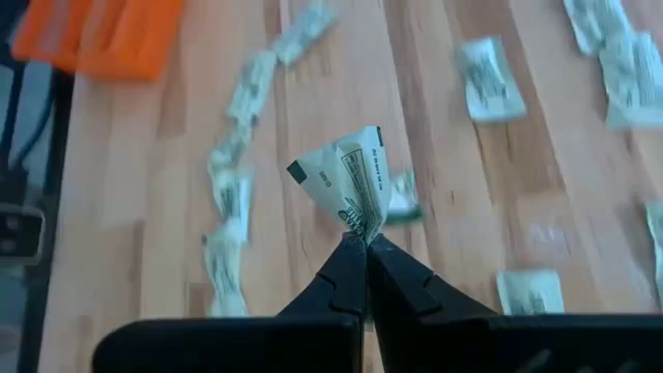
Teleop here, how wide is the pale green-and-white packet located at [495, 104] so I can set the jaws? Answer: 3.1 cm
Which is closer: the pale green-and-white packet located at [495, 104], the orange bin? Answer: the pale green-and-white packet
